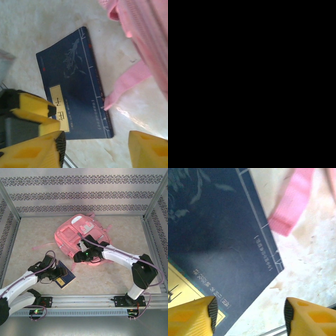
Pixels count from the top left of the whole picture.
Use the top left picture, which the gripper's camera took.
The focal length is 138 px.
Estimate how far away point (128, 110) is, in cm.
20.3
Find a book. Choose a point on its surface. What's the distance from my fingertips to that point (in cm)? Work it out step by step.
Where the fingertips would meet: pixel (96, 137), depth ≈ 9.3 cm
Book: pixel (73, 91), depth ≈ 24.8 cm
Ahead = object depth - fingertip depth = 24.8 - 9.3 = 15.5 cm
Right of the fingertips ≈ -4.1 cm
Down from the fingertips ≈ -2.5 cm
Distance = √(ahead² + right² + down²) = √(15.5² + (-4.1)² + (-2.5)²) = 16.2 cm
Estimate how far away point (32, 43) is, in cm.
32.2
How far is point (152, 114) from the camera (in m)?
0.18
